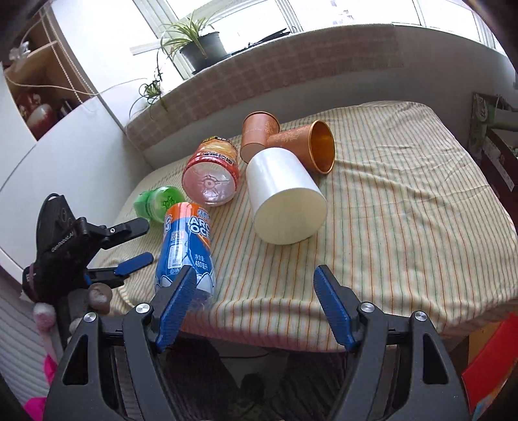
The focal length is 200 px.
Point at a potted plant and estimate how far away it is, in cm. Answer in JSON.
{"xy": [204, 51], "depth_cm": 45.2}
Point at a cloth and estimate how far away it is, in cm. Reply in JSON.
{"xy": [416, 231], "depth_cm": 15.0}
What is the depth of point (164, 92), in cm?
49.3
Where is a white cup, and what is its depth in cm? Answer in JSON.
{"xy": [288, 205], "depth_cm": 17.4}
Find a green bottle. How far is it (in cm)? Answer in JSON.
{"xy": [152, 205], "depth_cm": 29.7}
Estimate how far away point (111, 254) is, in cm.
38.0
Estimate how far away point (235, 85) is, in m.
0.451
